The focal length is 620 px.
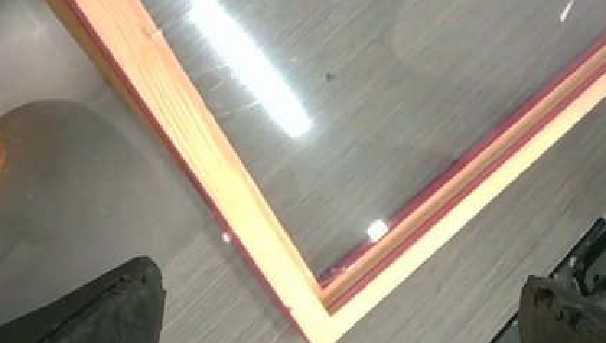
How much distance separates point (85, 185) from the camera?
238 mm

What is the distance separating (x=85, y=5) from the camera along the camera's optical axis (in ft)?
0.716

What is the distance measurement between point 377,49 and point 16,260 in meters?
0.174

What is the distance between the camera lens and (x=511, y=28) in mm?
330

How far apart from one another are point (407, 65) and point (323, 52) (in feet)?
0.158

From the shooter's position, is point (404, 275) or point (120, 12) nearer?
point (120, 12)

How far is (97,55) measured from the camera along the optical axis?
0.753ft

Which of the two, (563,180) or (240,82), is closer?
(240,82)

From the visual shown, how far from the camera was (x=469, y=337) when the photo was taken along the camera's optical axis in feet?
1.243

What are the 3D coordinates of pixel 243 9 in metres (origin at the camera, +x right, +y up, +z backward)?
(-0.023, 0.064, -0.255)

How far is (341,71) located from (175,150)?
0.085 metres

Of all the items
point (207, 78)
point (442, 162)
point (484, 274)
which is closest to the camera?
point (207, 78)

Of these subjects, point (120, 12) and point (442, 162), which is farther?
point (442, 162)

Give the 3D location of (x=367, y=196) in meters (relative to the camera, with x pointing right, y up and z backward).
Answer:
(0.033, -0.013, -0.310)

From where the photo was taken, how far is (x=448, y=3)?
305 mm

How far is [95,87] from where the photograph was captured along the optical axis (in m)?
0.231

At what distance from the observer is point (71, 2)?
0.720ft

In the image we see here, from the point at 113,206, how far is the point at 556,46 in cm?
25.7

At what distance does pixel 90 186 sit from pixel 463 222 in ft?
0.605

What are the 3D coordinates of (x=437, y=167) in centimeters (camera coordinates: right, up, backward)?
(7.2, 0.2, -32.9)

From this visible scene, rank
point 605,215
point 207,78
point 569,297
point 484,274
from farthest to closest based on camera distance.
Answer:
point 605,215 > point 484,274 > point 207,78 > point 569,297

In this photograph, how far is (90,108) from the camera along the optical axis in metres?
0.232

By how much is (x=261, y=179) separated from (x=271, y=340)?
0.083 metres
